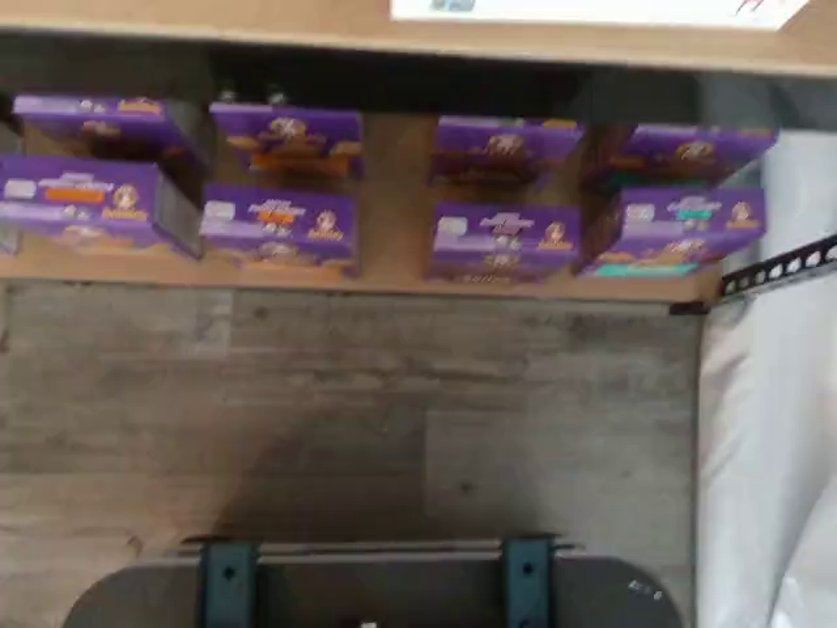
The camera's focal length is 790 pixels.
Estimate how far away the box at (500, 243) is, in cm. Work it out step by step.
Actual size ≈ 13.7 cm
Edges: (433, 241), (578, 247)
Apparent size = √((578 − 433)² + (247 − 241)²) = 145 px
Distance from the camera = focal length × actual size ÷ apparent size = 790 × 13.7 ÷ 145 = 74.6 cm
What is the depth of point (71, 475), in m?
0.966
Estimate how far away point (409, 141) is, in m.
0.947
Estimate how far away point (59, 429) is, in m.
0.970
